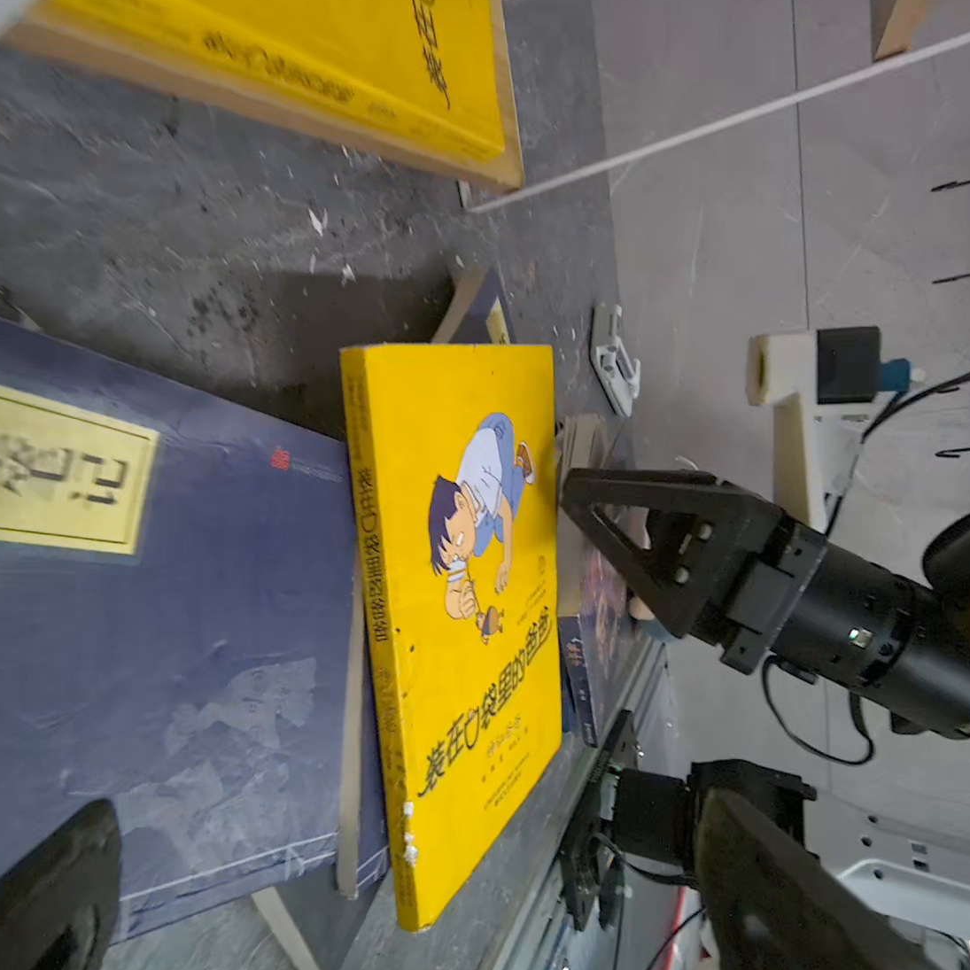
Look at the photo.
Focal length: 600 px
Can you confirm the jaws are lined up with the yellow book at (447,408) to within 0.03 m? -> Yep
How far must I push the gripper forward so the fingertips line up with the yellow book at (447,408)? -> 16.6 cm
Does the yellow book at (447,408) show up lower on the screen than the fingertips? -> Nope
